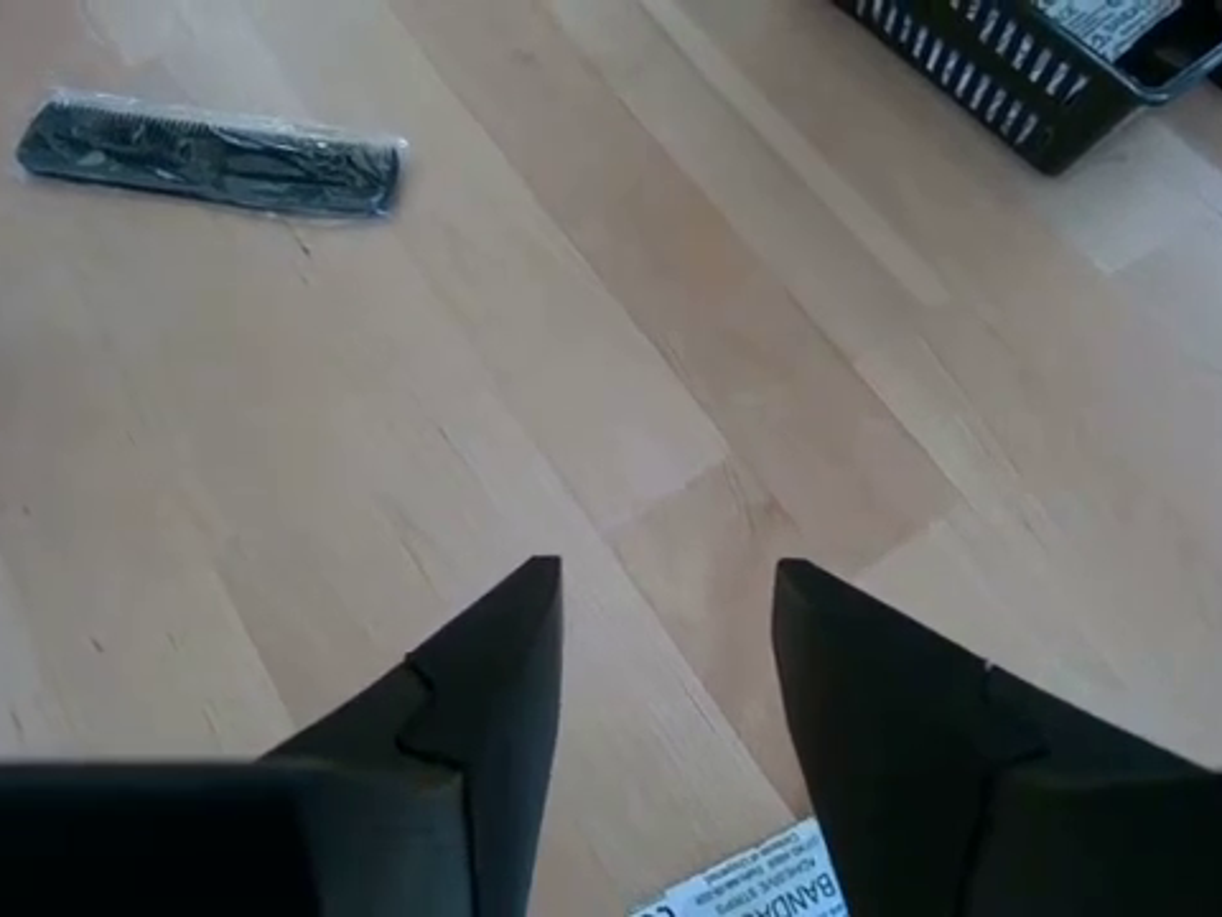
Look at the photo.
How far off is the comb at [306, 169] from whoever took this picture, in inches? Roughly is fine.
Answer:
11 in
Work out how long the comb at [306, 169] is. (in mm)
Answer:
127 mm
